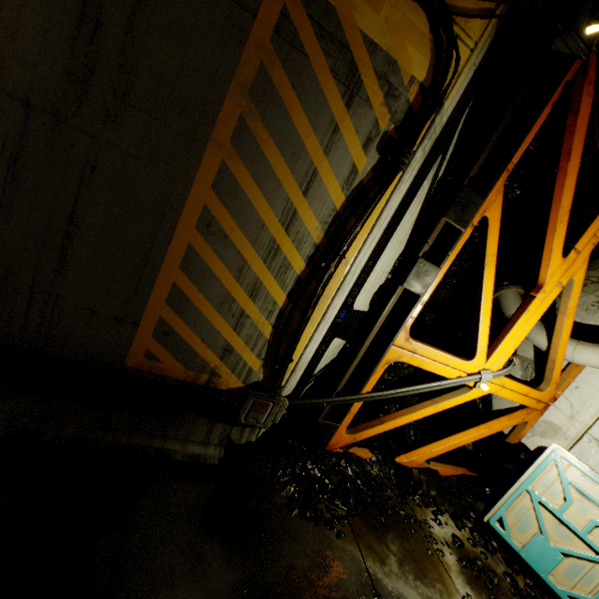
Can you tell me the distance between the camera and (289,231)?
357 centimetres

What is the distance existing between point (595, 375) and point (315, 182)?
6.92 m

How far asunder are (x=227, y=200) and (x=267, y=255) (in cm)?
76

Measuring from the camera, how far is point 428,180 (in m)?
4.74

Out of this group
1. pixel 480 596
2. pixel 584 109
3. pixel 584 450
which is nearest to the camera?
pixel 584 109

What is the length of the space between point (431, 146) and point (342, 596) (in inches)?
220

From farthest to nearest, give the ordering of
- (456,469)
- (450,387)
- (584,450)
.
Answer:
1. (450,387)
2. (456,469)
3. (584,450)

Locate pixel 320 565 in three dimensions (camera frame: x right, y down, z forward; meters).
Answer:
(0.26, 3.23, 3.64)

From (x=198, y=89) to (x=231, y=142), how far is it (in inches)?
20.3

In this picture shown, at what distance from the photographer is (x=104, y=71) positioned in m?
2.62

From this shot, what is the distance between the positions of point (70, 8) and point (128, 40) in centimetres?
43

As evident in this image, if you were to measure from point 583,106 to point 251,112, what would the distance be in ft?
14.2

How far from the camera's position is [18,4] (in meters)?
2.35

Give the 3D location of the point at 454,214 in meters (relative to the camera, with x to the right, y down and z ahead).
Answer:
(2.06, -1.13, 3.98)

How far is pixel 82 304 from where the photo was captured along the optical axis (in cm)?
332

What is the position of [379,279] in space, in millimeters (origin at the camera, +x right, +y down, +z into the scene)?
(1566, -394, 5859)

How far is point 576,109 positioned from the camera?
155 inches

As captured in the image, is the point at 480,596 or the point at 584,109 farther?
the point at 480,596

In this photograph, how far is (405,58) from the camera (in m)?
3.15

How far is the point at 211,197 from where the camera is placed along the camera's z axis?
321 cm

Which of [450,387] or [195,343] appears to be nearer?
[195,343]

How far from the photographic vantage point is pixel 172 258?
3.36 metres
